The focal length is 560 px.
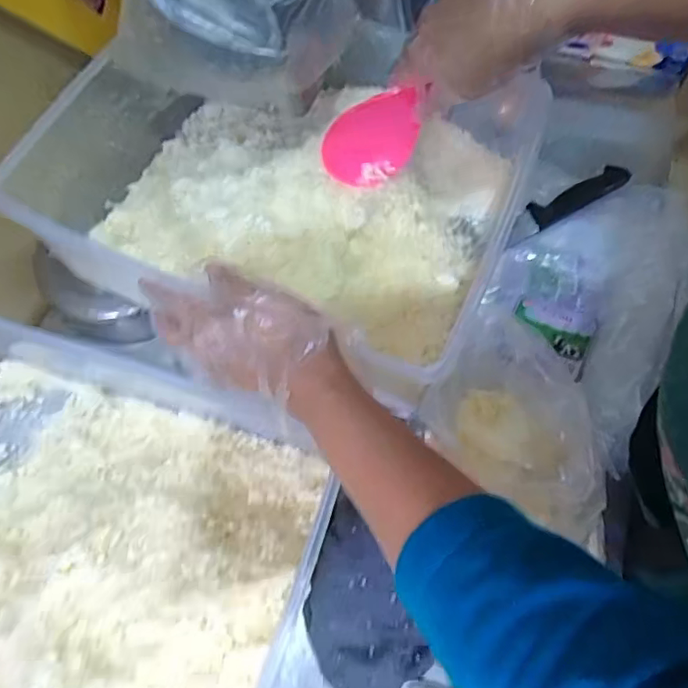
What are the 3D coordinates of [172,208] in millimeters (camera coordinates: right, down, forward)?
(-149, -119, 489)

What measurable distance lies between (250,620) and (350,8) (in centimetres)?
45.4

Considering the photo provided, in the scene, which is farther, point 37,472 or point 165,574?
point 37,472

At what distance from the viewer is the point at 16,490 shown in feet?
1.677

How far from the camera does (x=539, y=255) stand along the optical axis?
1.863 feet

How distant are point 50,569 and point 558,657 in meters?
0.363

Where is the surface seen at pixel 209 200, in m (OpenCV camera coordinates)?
(-0.113, -0.122, 0.472)

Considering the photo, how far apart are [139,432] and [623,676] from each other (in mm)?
419

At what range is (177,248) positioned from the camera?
0.451 meters

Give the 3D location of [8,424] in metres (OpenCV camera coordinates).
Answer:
(-0.312, 0.074, 0.543)

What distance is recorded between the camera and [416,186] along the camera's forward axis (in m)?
0.508

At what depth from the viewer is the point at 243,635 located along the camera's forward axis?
38.8 centimetres

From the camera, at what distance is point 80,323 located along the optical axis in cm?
54.5

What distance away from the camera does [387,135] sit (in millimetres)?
435

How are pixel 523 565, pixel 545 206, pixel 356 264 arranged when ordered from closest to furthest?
pixel 523 565
pixel 356 264
pixel 545 206

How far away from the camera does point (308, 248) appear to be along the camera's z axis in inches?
17.46

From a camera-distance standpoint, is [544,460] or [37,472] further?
[37,472]

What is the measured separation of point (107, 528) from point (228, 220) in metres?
0.252

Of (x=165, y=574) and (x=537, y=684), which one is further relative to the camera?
(x=165, y=574)

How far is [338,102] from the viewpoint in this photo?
1.743 ft

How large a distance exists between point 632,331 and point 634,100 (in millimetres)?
389

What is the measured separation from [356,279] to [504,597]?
28.3cm

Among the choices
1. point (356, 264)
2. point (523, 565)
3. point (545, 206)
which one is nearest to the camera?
point (523, 565)
